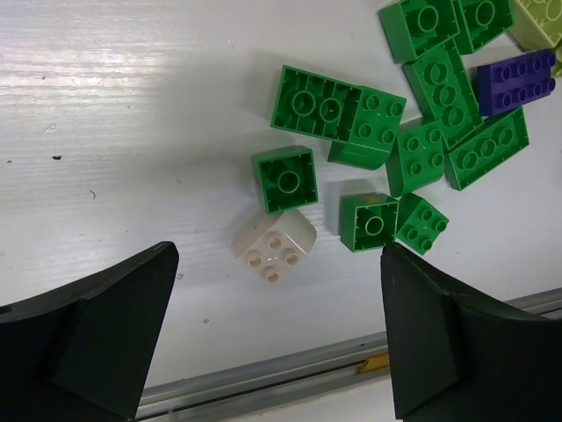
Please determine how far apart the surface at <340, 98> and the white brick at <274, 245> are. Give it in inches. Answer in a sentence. Taking depth into account, the surface at <340, 98> and the white brick at <274, 245> are 3.7 in apart.
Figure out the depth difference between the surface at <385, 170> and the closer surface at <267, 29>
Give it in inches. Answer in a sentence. Measured from the camera, the surface at <385, 170> sits behind the surface at <267, 29> by 1.9 in.
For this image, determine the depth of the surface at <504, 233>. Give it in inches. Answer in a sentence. Measured from the camera, the surface at <504, 233> is 11.3 in away.
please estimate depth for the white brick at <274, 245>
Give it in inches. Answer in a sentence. As far as I can tell, the white brick at <274, 245> is 8.1 in from the camera.
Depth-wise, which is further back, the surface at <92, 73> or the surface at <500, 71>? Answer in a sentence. Measured from the camera, the farther of the surface at <92, 73> and the surface at <500, 71> is the surface at <500, 71>.
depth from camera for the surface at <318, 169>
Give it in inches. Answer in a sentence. The distance from the camera to the surface at <318, 169> is 8.6 in.
